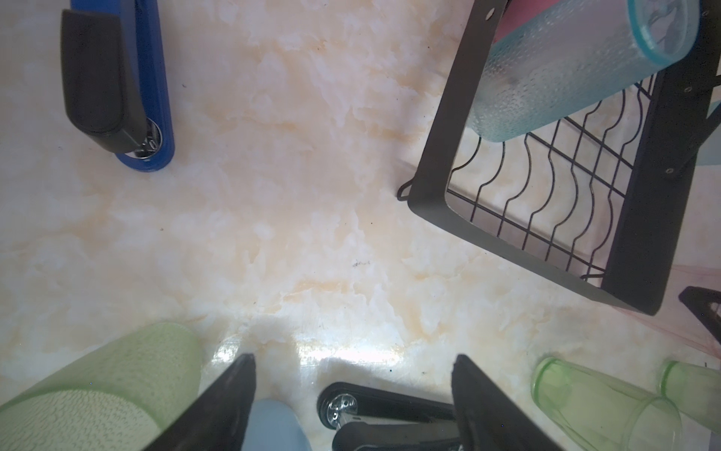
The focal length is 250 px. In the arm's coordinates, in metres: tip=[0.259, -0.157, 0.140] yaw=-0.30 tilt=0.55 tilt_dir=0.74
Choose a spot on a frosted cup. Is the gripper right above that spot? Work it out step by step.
Frosted cup: at (118, 395)
Where the gripper would land: (302, 288)
Gap right in the picture ≈ -0.087 m
Gap up in the picture ≈ -0.013 m
Picture right, in the arm's axes = (cos(yaw), sin(yaw)) = (cos(-0.30), sin(-0.30)) = (0.955, -0.296)
Picture up, in the arm's axes = (-sin(yaw), cos(yaw)) = (0.296, 0.955)
Move = gap right × picture right + gap up × picture up = -0.087 × (0.955, -0.296) + (-0.013) × (0.296, 0.955) = (-0.087, 0.013) m
New position = tip + move = (0.259, -0.157) + (-0.087, 0.013) = (0.172, -0.144) m
Length of the move = √((-0.087)² + 0.013²) = 0.088 m
Lined up (within 0.02 m)? 0.088 ≥ 0.02, so no
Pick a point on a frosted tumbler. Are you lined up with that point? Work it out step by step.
Frosted tumbler: at (592, 46)
Where the gripper would land: (302, 288)
Gap right in the picture ≈ 0.157 m
Gap up in the picture ≈ 0.151 m
Picture right, in the arm's axes = (cos(yaw), sin(yaw)) = (cos(-0.30), sin(-0.30)) = (0.955, -0.296)
Picture up, in the arm's axes = (-sin(yaw), cos(yaw)) = (0.296, 0.955)
Move = gap right × picture right + gap up × picture up = 0.157 × (0.955, -0.296) + 0.151 × (0.296, 0.955) = (0.195, 0.098) m
New position = tip + move = (0.259, -0.157) + (0.195, 0.098) = (0.454, -0.059) m
Length of the move = √(0.195² + 0.098²) = 0.218 m
Lined up (within 0.02 m)? 0.218 ≥ 0.02, so no
